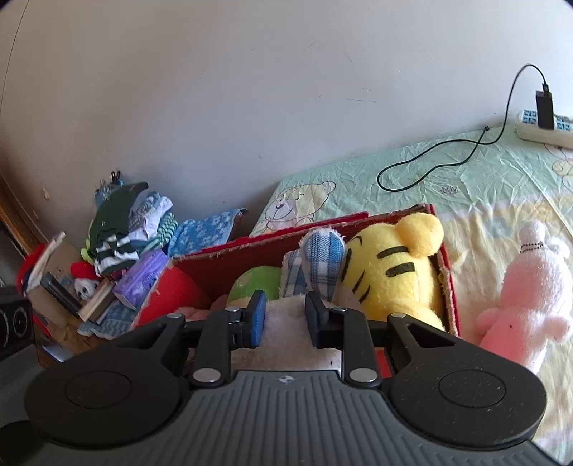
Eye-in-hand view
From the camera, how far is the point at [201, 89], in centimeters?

56.1

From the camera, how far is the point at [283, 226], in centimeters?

50.0

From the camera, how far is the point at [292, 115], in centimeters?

56.3

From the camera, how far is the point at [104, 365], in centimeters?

5.1

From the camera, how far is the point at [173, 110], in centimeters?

61.9

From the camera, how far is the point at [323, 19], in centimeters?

39.6

